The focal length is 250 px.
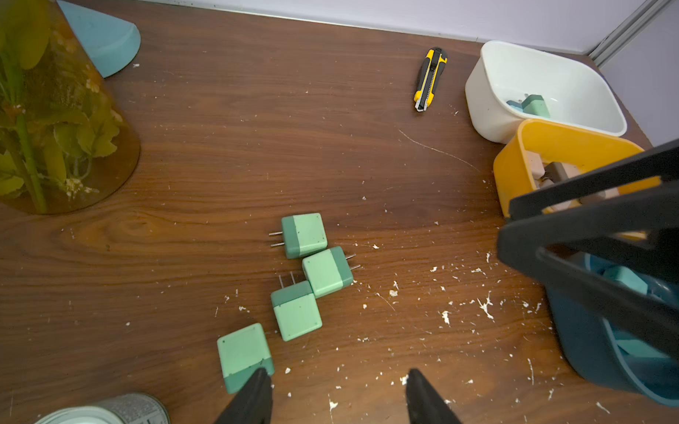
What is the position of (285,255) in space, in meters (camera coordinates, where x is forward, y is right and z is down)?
(0.285, -0.063, 0.049)

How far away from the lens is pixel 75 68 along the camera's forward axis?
22.8 cm

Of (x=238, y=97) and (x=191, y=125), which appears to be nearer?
(x=191, y=125)

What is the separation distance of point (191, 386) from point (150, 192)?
20.2 cm

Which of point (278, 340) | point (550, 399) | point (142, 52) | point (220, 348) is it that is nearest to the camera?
point (220, 348)

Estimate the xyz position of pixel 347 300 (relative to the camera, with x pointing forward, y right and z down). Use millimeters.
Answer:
(277, 9, 96)

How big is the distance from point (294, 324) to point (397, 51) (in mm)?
498

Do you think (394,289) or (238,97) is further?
(238,97)

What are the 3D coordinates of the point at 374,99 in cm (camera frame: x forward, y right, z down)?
(43.3, 5.9, -17.3)

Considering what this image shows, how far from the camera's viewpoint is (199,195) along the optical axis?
0.969ft

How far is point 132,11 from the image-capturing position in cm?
40.6

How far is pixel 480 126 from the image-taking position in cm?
42.7

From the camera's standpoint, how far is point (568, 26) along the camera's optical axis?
60.2cm

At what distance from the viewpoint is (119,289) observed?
236 millimetres

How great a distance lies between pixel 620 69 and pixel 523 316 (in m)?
0.694

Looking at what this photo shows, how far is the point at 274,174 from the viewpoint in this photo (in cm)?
33.0

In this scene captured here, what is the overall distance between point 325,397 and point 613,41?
94.8 cm

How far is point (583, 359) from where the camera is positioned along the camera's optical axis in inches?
10.34

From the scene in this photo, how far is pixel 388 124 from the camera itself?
0.413m

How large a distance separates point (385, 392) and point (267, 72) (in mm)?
444

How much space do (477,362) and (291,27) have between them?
0.564 metres

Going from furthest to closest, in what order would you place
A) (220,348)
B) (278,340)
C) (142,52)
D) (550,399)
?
(142,52)
(550,399)
(278,340)
(220,348)
